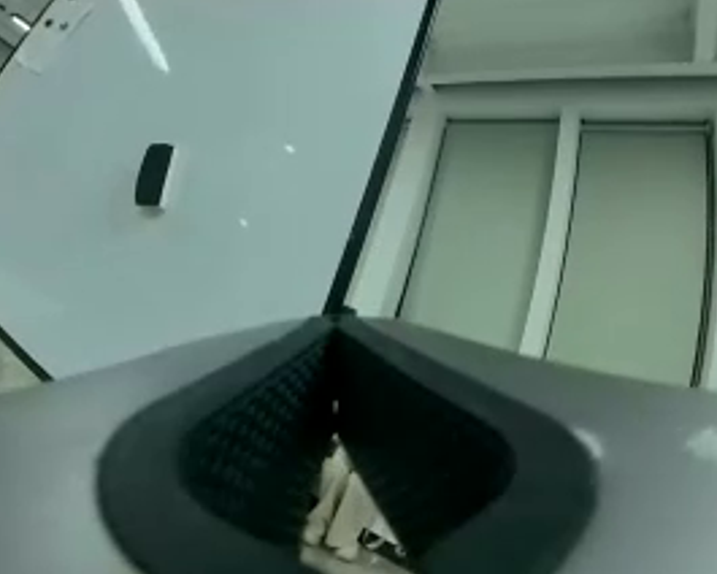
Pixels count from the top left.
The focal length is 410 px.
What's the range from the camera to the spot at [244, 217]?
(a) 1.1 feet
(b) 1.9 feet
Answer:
(b)
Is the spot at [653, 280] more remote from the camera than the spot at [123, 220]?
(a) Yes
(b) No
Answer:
(a)
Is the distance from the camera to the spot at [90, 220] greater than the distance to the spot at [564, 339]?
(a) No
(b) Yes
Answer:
(a)
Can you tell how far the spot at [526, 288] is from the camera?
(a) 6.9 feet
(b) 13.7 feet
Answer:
(a)
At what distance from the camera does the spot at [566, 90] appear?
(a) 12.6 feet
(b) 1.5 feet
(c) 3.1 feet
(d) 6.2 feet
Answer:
(d)
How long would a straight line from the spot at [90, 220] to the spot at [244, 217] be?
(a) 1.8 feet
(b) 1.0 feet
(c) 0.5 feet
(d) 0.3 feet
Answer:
(b)
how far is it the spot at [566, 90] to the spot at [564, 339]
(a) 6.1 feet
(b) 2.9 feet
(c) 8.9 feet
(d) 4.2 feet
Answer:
(d)
